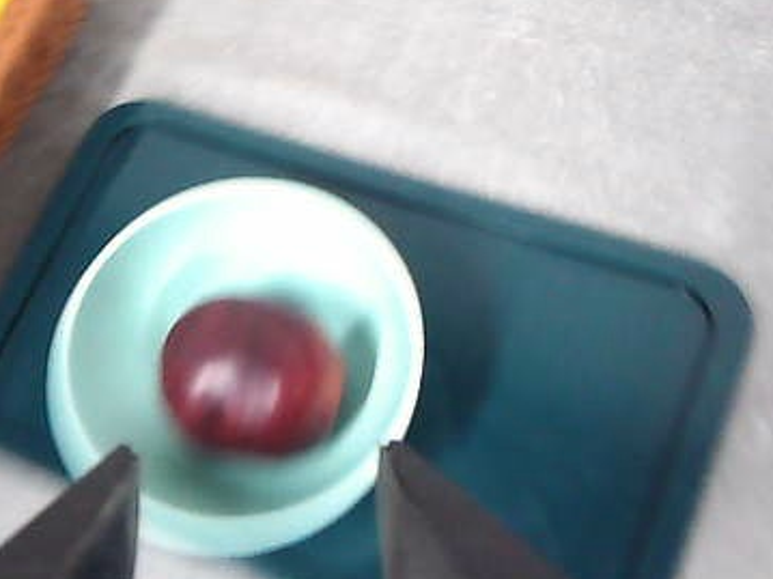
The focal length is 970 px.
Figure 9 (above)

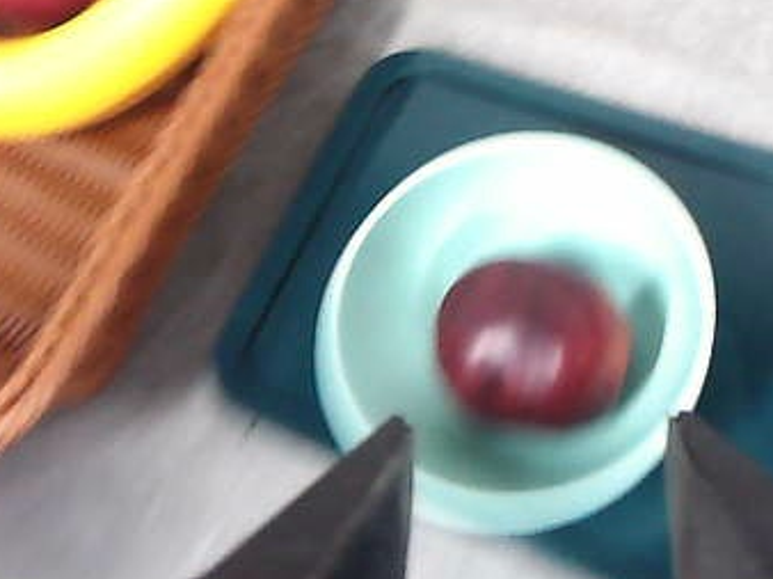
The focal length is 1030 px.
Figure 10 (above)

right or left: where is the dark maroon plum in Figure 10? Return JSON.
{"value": "right"}

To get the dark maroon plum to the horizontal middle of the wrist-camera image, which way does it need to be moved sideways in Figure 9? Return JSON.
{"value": "right"}

